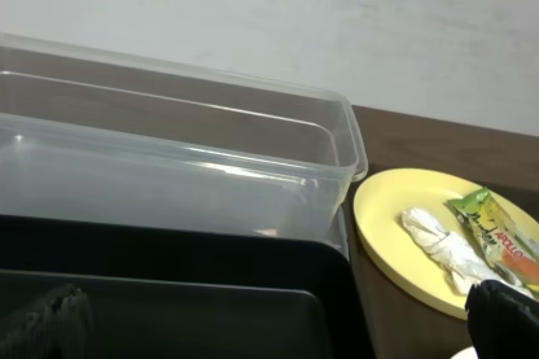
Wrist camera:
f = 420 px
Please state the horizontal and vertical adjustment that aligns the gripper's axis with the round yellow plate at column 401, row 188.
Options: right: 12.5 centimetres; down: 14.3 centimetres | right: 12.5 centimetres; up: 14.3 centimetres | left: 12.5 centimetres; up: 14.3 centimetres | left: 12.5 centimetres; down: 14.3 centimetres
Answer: right: 12.5 centimetres; down: 14.3 centimetres
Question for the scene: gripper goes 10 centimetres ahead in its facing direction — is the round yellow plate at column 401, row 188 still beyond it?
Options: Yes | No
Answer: Yes
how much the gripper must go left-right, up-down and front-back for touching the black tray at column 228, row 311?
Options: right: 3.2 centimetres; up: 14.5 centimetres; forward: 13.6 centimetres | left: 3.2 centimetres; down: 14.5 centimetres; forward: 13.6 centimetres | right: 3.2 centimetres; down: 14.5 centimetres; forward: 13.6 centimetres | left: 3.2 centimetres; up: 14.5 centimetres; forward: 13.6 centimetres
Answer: left: 3.2 centimetres; down: 14.5 centimetres; forward: 13.6 centimetres
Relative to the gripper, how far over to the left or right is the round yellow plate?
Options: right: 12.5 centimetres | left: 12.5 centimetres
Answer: right: 12.5 centimetres
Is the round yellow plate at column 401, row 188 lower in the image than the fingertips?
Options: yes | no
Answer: no
